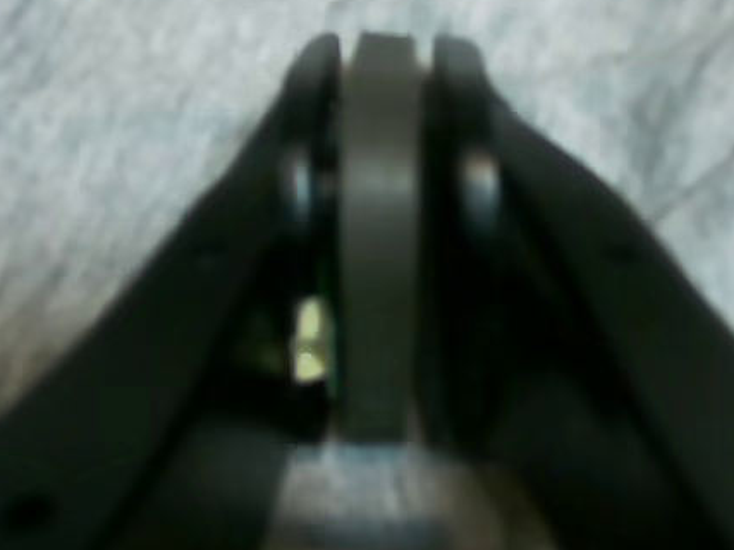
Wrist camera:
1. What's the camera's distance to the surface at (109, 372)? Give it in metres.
Close to 0.072 metres.
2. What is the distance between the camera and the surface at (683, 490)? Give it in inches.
Maybe 2.4 inches.
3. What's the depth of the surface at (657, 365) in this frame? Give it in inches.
Depth: 2.7 inches.
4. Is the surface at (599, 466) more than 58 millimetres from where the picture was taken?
yep
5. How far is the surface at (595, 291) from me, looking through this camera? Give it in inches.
Depth: 3.0 inches.
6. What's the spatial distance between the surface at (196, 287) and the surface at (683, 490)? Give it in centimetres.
I'd say 4.1 centimetres.
